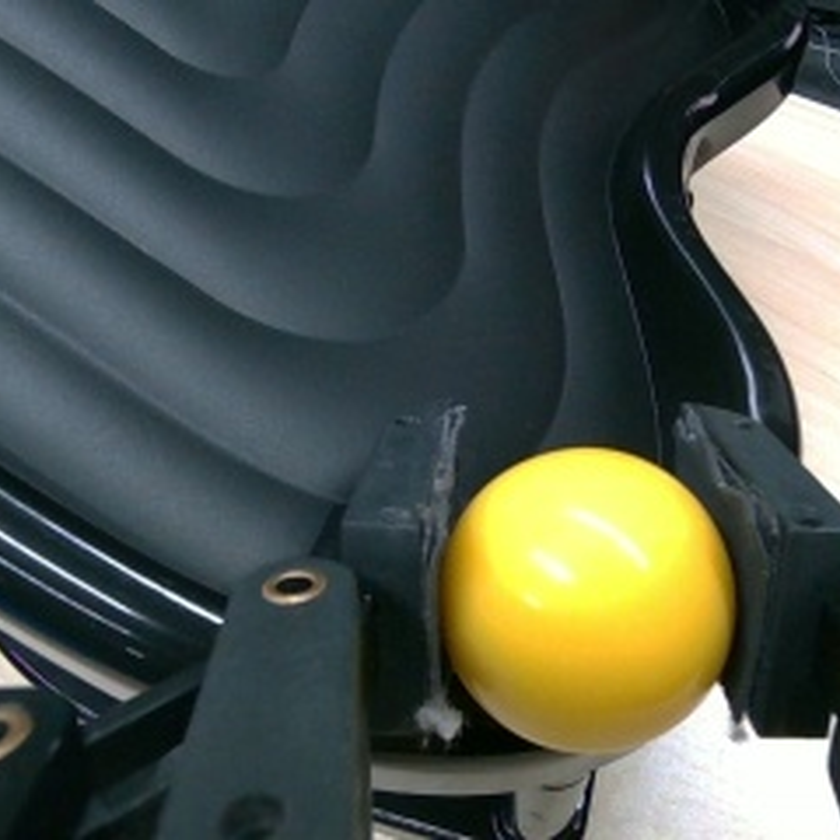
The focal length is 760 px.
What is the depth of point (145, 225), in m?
0.10
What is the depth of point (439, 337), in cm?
11.4
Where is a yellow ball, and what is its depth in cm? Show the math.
Position in the image: (586, 579)
Opposite edges: (588, 449), (588, 750)
Span in pixels = 750 - 449 = 301 px
Physical span ≈ 3.0 cm
Distance from the camera = focal length · physical span / span in pixels = 760 · 3.0 / 301 = 7.6 cm
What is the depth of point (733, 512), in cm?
7.9
